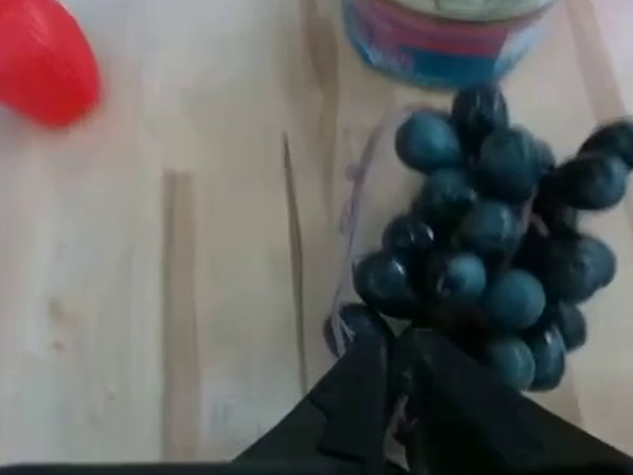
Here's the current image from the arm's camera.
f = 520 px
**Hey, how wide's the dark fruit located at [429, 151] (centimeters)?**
1.7 centimeters.

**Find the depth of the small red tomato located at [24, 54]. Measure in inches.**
6.6 inches.

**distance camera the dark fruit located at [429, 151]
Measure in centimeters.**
15.0 centimeters.

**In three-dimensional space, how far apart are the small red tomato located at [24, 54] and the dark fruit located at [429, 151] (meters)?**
0.136 meters.

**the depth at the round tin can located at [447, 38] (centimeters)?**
16.9 centimeters.

